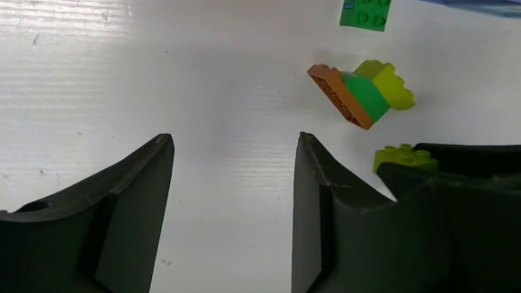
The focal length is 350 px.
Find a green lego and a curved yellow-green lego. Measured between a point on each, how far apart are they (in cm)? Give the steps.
Green lego: at (365, 7), depth ≈ 28.0 cm
Curved yellow-green lego: at (375, 70), depth ≈ 29.1 cm
Difference across the image ≈ 5.1 cm
Depth difference = 29.1 − 28.0 = 1.1 cm
Total distance = √(difference across the image² + depth difference²) = √(5.1² + 1.1²) = 5.2 cm
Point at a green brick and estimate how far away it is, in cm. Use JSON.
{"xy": [360, 85], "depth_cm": 28.2}
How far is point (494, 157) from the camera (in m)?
0.22
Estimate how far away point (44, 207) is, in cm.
7.2
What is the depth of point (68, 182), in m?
0.28
